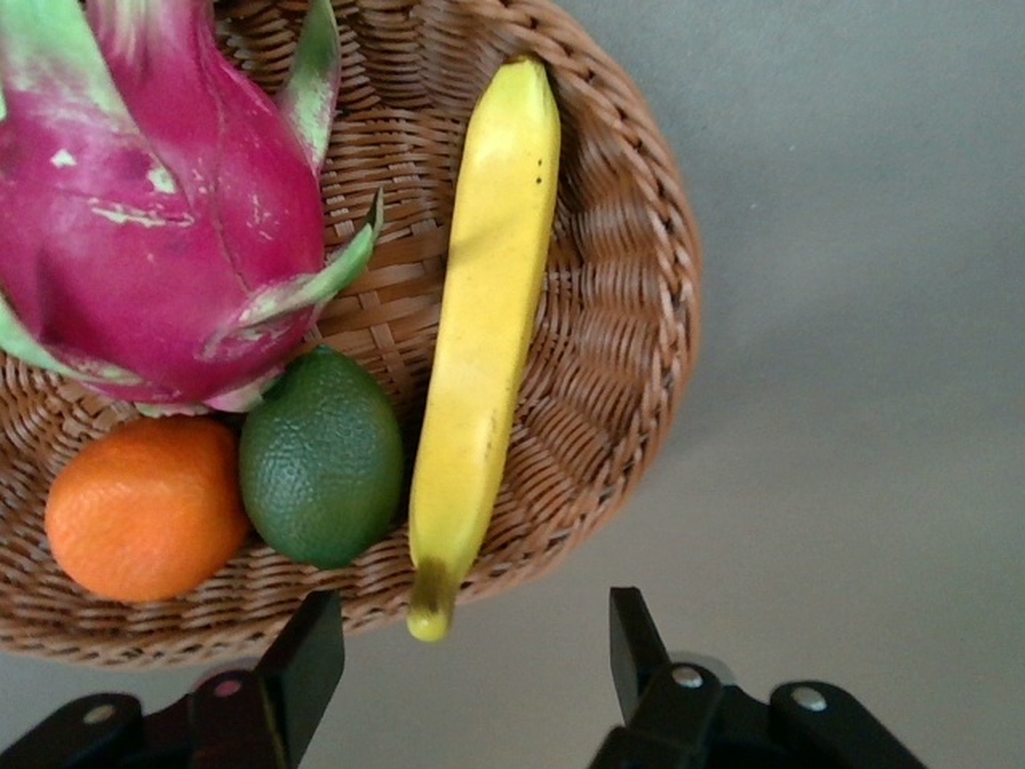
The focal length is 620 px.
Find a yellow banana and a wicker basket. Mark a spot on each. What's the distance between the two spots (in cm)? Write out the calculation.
Yellow banana: at (481, 329), depth: about 22.6 cm
Wicker basket: at (635, 345), depth: about 23.4 cm
Offset in the image plane: about 5.8 cm
Depth offset = 23.4 - 22.6 = 0.8 cm
Straight-line distance = sqrt(offset in the image plane^2 + depth offset^2) = sqrt(5.8^2 + 0.8^2) = 5.9 cm
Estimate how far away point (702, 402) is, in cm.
30.1
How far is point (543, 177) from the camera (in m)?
0.21
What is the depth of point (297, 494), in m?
0.22
